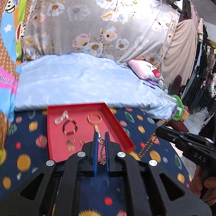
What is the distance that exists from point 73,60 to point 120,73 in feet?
1.619

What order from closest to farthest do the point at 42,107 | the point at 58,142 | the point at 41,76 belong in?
the point at 58,142
the point at 42,107
the point at 41,76

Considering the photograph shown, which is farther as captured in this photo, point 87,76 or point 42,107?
point 87,76

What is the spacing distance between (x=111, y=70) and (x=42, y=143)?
2.919 ft

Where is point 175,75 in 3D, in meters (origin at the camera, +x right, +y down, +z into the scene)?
(0.977, -0.461, 1.186)

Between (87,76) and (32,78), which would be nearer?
(32,78)

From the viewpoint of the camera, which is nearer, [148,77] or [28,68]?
[28,68]

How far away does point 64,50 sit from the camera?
2.976 feet

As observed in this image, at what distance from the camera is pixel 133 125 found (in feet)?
1.480

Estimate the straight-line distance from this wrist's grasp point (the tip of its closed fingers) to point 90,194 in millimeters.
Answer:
196

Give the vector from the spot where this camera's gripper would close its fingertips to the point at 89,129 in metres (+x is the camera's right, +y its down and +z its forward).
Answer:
(-0.060, 0.045, 0.237)

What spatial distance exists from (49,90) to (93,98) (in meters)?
0.218

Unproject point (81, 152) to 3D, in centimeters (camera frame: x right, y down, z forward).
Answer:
(-2.2, 3.8, 8.0)

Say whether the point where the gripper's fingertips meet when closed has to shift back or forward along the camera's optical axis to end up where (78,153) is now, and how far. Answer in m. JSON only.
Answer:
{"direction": "back", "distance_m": 0.052}

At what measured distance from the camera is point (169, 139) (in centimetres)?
14.2

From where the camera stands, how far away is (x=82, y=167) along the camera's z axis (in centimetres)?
6.7

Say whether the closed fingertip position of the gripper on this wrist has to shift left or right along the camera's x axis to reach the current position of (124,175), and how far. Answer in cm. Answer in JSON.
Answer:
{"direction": "right", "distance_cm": 2.2}

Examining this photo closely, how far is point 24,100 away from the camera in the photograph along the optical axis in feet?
1.056

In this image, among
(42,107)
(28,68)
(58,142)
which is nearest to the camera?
(58,142)

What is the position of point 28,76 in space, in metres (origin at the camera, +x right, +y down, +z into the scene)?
(-0.488, -0.199, 0.474)

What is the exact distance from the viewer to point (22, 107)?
30.6cm

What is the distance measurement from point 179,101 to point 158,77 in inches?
18.23

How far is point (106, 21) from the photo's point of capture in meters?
0.780

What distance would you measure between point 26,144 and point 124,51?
4.198ft

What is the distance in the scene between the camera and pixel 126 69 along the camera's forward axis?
3.729 ft

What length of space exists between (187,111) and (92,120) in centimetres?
261.5

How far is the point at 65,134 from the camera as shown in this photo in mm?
316
